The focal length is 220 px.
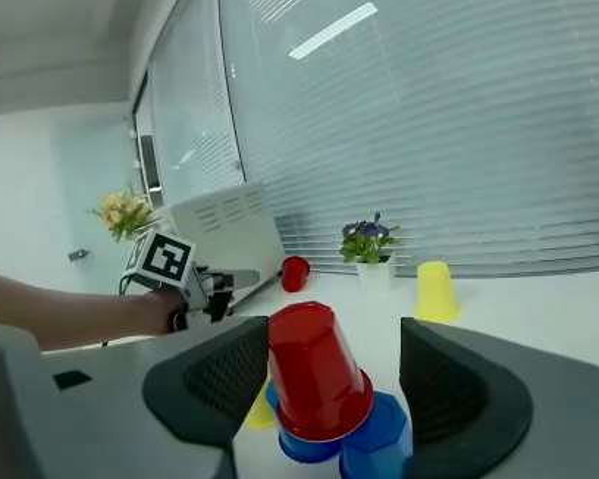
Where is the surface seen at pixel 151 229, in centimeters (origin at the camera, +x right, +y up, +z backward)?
(-19.6, 0.8, -27.5)

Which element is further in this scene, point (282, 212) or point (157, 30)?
point (157, 30)

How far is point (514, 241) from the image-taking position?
296 mm

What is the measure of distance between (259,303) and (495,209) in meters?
0.537

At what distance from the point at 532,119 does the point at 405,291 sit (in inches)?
15.25

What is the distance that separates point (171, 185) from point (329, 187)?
1.224m

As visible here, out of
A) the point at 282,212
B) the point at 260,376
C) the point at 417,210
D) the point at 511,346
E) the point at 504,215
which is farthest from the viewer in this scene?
the point at 282,212

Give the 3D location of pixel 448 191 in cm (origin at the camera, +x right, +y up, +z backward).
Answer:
(28.1, 8.5, -35.5)

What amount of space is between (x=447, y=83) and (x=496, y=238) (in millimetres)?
308

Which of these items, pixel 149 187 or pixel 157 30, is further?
pixel 149 187

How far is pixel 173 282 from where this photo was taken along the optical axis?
0.893ft

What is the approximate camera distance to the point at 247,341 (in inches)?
3.89

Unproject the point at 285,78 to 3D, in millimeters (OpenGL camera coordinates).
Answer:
(-51, 437, -517)

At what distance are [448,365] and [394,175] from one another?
1.380 ft

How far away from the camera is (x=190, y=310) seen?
284mm

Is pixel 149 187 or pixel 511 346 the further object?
pixel 149 187

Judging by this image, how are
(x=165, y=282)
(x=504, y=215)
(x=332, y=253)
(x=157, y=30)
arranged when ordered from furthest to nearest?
(x=157, y=30)
(x=332, y=253)
(x=504, y=215)
(x=165, y=282)

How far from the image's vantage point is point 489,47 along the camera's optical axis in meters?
0.207

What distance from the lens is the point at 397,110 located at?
0.366 m

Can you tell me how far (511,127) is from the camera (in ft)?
0.783

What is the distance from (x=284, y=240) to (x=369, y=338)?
18.34 inches

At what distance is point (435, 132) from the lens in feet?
1.096

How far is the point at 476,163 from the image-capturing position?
0.303 metres
